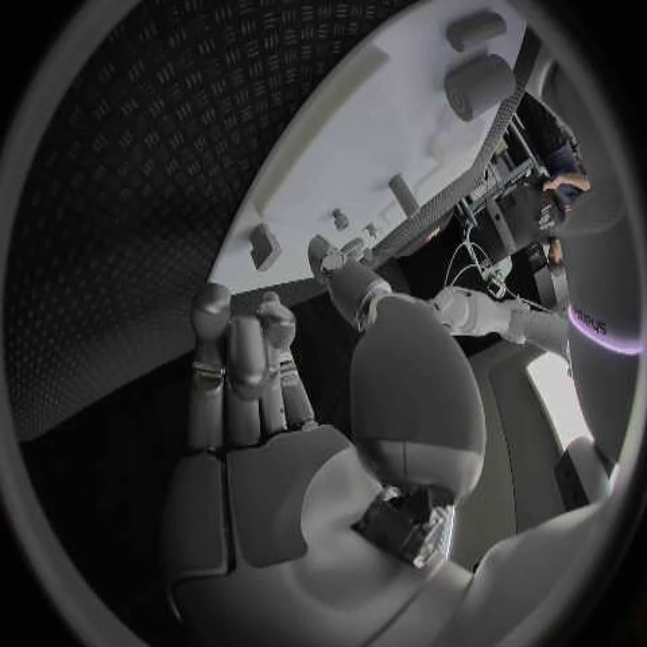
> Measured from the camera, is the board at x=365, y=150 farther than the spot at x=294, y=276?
Nope.
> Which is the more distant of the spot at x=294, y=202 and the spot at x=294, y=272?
The spot at x=294, y=272.
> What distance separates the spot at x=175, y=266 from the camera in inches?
4.3 in.
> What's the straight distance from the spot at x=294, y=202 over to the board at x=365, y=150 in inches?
2.3 in.
